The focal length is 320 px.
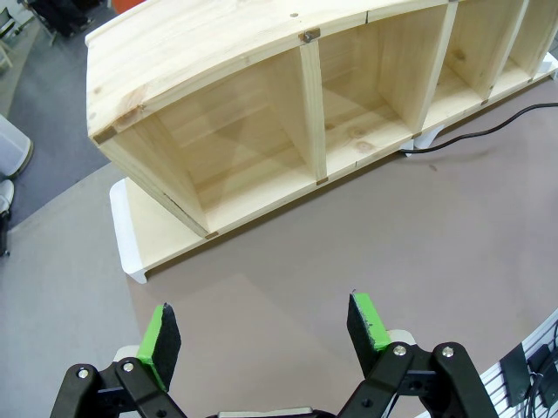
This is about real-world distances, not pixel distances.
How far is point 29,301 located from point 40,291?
5.4 cm

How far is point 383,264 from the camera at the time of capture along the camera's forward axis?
48.4 cm

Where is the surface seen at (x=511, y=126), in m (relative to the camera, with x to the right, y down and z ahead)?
(0.504, -0.189, 0.535)

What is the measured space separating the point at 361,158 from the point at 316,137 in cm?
13.7

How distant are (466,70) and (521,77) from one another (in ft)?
0.567

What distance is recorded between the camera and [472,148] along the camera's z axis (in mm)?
532

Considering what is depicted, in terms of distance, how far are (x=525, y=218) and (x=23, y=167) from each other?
2214mm

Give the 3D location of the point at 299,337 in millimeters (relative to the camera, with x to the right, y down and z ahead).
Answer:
(32, 191, 463)

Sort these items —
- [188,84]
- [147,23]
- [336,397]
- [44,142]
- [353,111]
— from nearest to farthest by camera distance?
1. [188,84]
2. [147,23]
3. [336,397]
4. [353,111]
5. [44,142]

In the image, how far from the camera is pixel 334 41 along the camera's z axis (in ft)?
1.547

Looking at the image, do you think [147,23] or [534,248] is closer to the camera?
[147,23]

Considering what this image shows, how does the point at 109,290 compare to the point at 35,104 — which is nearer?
the point at 109,290

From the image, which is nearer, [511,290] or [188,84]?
[188,84]

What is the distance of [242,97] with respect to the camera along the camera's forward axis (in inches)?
19.94

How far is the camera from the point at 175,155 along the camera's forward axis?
1.583 ft

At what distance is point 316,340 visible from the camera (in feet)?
1.500

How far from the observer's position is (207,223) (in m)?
0.484

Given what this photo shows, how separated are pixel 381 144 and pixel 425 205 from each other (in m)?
0.132

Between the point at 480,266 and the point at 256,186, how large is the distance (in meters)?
0.399

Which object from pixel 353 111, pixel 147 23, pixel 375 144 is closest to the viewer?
pixel 147 23

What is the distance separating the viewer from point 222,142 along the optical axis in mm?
538

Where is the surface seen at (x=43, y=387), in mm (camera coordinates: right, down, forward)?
(-529, 391, 485)

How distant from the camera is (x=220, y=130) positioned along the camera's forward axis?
0.549 m
